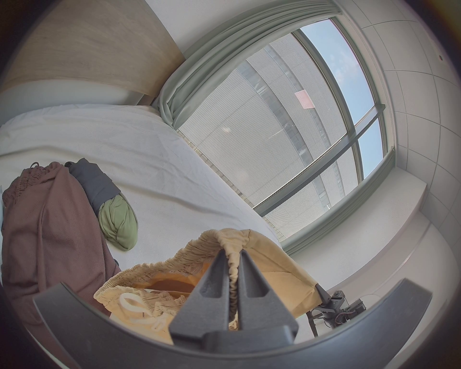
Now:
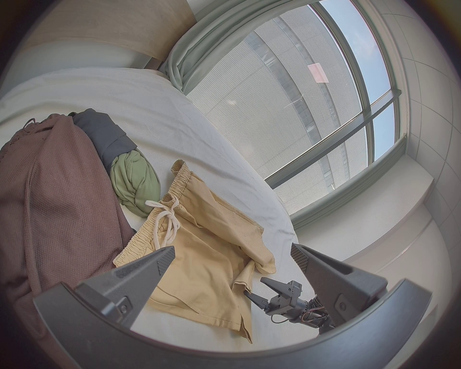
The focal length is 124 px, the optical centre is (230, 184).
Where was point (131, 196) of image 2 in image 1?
[113, 234]
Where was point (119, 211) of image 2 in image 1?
[104, 245]
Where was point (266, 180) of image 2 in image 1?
[259, 206]
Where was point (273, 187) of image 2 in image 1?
[266, 212]
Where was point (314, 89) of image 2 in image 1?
[304, 114]
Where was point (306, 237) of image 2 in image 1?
[305, 260]
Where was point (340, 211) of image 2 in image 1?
[339, 230]
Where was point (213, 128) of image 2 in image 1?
[203, 159]
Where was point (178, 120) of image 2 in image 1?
[164, 158]
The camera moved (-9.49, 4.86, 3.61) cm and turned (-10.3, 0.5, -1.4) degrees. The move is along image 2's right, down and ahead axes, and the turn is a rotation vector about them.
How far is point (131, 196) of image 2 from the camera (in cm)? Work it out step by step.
Same point in image 1: (113, 234)
Lens distortion: too large to triangulate
Depth ≈ 18.6 cm
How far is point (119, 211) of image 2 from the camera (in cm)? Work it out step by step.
Same point in image 1: (104, 245)
Lens distortion: too large to triangulate
Depth ≈ 15.9 cm
